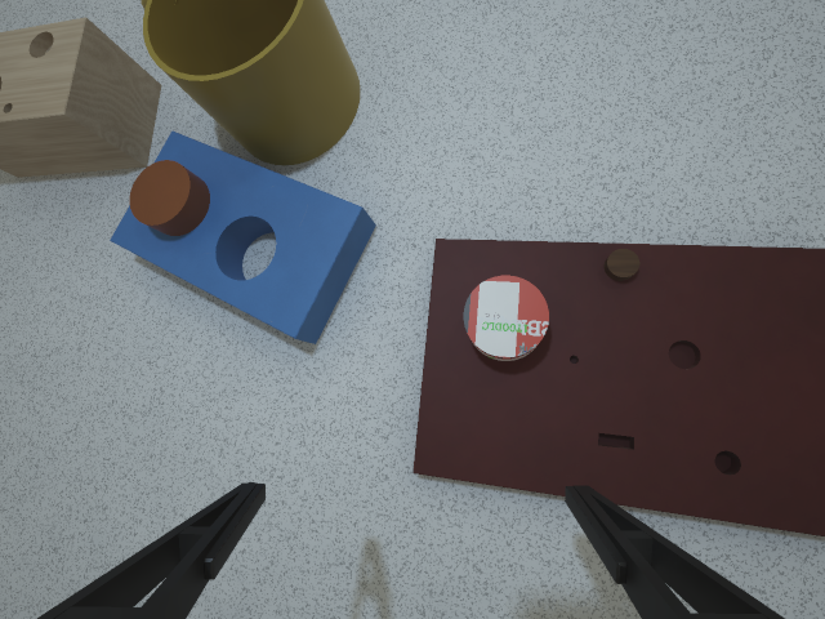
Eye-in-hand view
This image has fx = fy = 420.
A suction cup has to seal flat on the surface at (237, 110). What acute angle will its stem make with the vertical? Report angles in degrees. 90
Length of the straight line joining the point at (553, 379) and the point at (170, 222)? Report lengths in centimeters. 22
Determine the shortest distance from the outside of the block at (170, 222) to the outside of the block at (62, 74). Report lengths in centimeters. 4
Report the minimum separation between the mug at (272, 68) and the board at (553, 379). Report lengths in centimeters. 10
